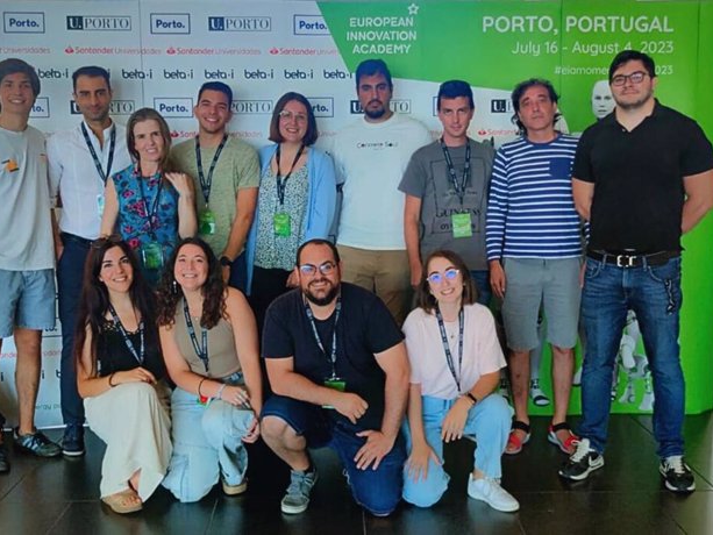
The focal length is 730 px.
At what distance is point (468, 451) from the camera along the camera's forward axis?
11.6 ft

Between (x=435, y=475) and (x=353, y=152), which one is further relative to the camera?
(x=353, y=152)

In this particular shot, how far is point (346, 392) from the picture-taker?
2.86 metres

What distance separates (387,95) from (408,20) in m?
0.47

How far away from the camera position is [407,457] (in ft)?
9.47

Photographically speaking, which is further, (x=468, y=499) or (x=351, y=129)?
(x=351, y=129)

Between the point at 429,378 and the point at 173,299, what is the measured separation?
1.11 metres

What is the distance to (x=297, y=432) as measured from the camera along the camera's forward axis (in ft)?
9.22

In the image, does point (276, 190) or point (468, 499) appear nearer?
point (468, 499)

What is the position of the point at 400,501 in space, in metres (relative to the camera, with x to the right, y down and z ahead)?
(0.18, 0.93, 2.91)

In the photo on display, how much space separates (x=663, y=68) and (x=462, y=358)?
6.66ft

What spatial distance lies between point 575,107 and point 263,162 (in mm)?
1665

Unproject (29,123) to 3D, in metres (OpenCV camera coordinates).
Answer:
(-1.71, -0.75, 3.78)

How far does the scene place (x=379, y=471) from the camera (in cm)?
282

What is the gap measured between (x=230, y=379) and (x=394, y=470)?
0.79 meters

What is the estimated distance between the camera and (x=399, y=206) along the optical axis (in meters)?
3.65

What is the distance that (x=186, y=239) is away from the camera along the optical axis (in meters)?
3.09

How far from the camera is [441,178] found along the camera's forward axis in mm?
3509

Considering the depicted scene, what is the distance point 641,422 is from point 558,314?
3.28ft

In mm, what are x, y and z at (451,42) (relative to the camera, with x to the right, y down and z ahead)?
(501, -1182, 3841)

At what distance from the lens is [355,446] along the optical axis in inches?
113
